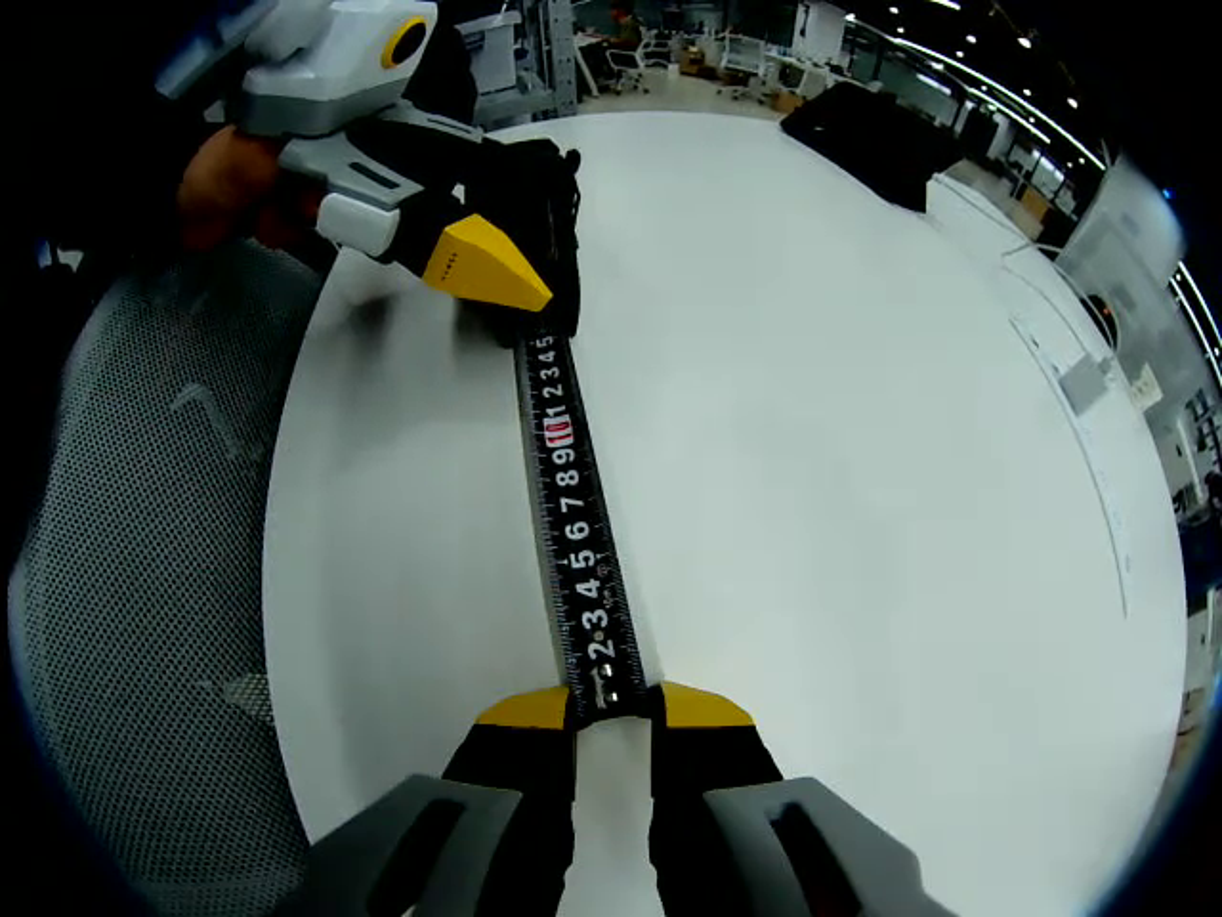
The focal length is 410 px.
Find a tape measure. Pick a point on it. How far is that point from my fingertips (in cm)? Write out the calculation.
Where the fingertips would meet: at (627, 669), depth: about 12.5 cm
Tape measure: at (583, 581), depth: about 11.8 cm
Ahead = object depth - fingertip depth = 11.8 - 12.5 = -0.7 cm
Right of the fingertips: about -1.4 cm
Down from the fingertips: about -3.3 cm
Total distance = sqrt(ahead^2 + right^2 + down^2) = sqrt((-0.7)^2 + (-1.4)^2 + (-3.3)^2) = 3.7 cm
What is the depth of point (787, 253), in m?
0.213
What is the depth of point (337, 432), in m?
0.171
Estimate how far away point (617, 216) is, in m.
0.237
